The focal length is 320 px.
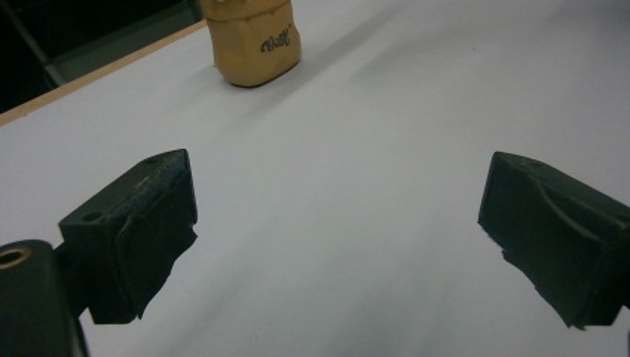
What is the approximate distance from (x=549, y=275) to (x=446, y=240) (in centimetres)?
8.5

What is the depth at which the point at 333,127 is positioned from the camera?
0.781 ft

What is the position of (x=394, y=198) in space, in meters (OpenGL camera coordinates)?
(0.045, -0.011, -0.182)

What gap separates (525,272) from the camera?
8.1 cm

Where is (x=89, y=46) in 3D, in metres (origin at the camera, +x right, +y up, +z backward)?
(-1.001, 0.586, -1.420)

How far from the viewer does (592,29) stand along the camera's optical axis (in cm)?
28.9

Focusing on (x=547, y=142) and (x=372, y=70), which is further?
(x=372, y=70)

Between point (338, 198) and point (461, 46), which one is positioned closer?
point (338, 198)

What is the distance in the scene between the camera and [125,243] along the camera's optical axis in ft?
0.218

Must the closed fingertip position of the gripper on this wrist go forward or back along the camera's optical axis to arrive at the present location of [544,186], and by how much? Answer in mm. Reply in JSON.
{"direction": "back", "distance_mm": 34}

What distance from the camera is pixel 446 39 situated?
314mm

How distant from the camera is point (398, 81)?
271 millimetres

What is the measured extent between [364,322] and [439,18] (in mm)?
342

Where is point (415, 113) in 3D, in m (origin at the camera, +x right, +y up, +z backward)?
(0.073, 0.047, -0.235)

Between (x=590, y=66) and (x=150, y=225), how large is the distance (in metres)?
0.320

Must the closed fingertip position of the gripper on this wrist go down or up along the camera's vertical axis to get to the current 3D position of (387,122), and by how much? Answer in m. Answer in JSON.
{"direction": "up", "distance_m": 0.036}

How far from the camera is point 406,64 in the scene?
0.290 metres

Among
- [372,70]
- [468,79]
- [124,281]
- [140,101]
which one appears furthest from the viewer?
[140,101]

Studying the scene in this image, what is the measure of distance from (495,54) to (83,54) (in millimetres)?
1689

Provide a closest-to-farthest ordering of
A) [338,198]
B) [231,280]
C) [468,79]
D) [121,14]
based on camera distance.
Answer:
[231,280], [338,198], [468,79], [121,14]

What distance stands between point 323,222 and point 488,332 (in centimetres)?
8.9

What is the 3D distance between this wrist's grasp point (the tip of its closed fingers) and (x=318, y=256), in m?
0.070

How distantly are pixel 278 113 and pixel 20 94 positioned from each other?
155.0 cm

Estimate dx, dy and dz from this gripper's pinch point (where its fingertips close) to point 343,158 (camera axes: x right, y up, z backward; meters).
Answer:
(0.014, 0.009, -0.104)

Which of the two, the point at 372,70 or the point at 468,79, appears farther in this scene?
the point at 372,70

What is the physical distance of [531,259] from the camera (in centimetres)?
7.9

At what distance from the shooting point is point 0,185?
0.814ft
